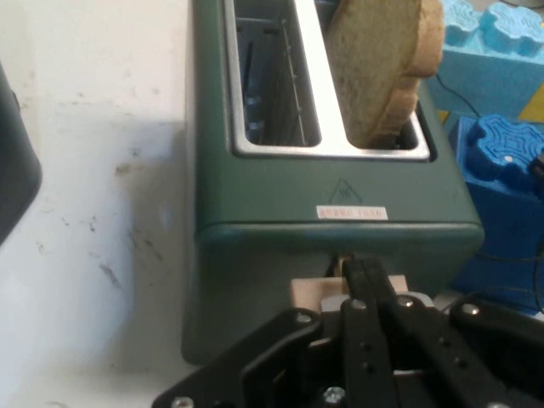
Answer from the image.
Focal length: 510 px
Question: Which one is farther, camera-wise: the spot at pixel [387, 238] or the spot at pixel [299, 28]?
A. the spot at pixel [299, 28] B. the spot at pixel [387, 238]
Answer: A. the spot at pixel [299, 28]

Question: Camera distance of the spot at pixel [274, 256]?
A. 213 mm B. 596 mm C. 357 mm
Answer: A. 213 mm

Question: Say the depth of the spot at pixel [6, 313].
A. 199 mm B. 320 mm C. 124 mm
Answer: B. 320 mm

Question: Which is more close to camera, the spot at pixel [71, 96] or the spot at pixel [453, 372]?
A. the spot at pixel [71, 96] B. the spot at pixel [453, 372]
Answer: B. the spot at pixel [453, 372]

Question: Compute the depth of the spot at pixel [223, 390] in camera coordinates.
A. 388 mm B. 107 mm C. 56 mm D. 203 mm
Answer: B. 107 mm

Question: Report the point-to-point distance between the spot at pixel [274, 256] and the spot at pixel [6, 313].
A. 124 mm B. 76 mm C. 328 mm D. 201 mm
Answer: D. 201 mm

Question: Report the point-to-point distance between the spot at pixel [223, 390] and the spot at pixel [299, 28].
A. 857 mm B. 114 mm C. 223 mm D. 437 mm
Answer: C. 223 mm

